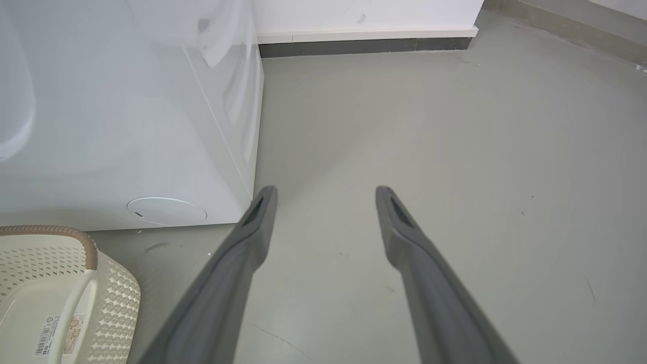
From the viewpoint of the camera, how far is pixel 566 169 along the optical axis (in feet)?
1.76

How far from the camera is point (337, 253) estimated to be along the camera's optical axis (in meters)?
0.45

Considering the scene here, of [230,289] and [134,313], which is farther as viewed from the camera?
[134,313]

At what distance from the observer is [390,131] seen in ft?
2.02

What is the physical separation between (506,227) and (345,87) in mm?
521

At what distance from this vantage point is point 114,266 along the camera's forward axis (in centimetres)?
34.1

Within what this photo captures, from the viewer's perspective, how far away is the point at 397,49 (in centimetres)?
79.5

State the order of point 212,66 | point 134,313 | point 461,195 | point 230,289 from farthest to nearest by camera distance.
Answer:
point 461,195 > point 134,313 > point 212,66 > point 230,289

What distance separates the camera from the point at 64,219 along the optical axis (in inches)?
15.28

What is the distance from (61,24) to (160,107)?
8.6 centimetres

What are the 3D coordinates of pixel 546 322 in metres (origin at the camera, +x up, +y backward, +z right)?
(-0.227, -0.373, 0.354)

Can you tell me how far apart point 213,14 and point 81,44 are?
21.0cm

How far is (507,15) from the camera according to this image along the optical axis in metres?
0.96

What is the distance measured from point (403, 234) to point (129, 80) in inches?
9.74

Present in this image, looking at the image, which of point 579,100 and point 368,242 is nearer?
point 368,242

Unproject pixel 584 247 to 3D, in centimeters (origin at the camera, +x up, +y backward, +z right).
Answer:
(-12.7, -43.7, 48.5)

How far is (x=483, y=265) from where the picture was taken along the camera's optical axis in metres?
0.43
